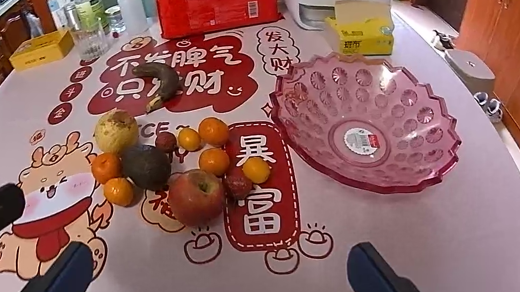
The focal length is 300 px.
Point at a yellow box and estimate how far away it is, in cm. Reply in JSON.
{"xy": [49, 47], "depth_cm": 67.7}
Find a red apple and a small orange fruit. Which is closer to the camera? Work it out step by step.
Red apple: pixel (195, 195), depth ~ 33.2 cm
Small orange fruit: pixel (215, 160), depth ~ 39.0 cm
Compare the depths: 33.2 < 39.0
Closer to the camera: red apple
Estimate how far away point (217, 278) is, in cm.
31.7
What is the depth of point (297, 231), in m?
0.344
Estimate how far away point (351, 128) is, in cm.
43.6
